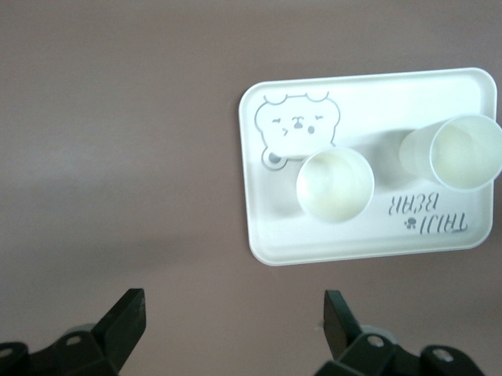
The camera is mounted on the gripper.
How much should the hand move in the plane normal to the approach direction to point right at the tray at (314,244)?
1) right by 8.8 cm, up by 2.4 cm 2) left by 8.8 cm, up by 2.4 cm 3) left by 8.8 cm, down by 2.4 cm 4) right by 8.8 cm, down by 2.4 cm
4
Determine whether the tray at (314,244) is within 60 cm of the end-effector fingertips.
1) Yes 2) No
1
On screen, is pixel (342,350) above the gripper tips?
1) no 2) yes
1
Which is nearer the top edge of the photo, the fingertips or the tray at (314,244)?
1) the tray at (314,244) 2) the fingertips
1
